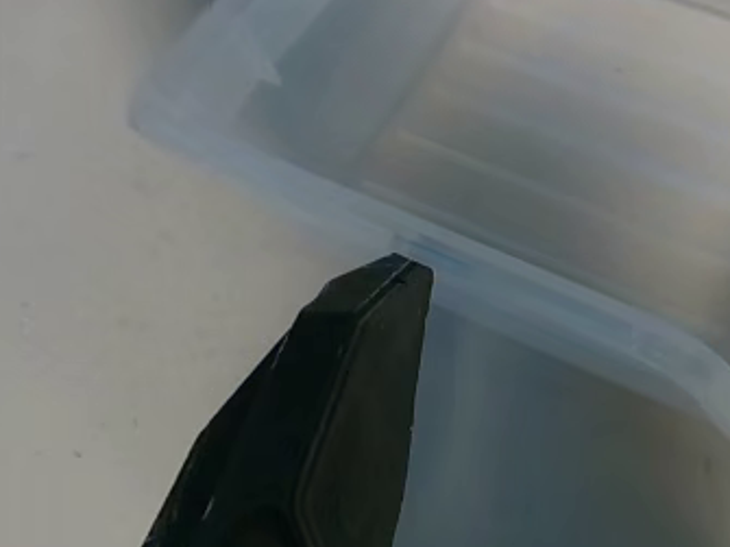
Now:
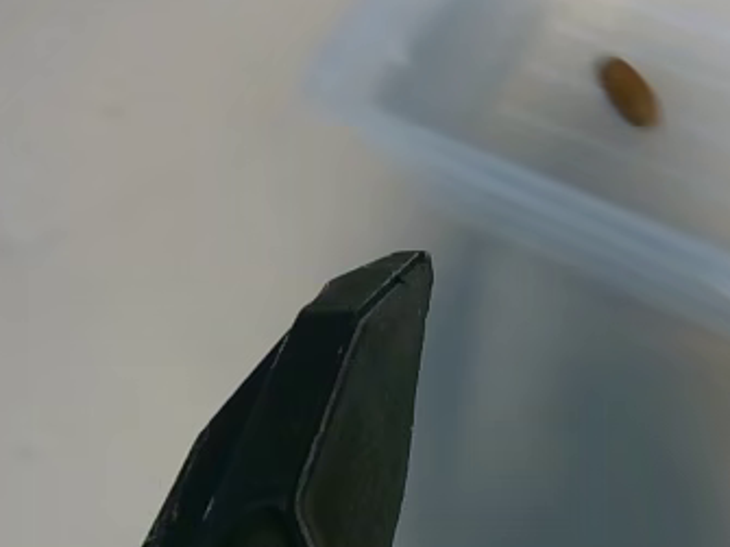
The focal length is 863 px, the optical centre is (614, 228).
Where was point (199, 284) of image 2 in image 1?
[38, 357]
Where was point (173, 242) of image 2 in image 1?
[8, 308]
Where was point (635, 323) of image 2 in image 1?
[560, 386]
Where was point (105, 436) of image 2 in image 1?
out of view
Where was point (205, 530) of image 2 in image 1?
on the gripper
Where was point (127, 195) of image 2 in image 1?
out of view
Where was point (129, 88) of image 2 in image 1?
out of view
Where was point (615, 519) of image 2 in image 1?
out of view
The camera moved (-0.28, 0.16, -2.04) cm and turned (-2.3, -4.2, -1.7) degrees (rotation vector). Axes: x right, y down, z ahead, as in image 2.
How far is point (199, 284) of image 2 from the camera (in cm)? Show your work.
Match in image 1: (38, 357)
Lens distortion: too large to triangulate
Depth by eye ≈ 16.2 cm
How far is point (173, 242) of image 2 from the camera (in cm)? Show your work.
Match in image 1: (8, 308)
Lens distortion: too large to triangulate
Depth by eye ≈ 16.7 cm
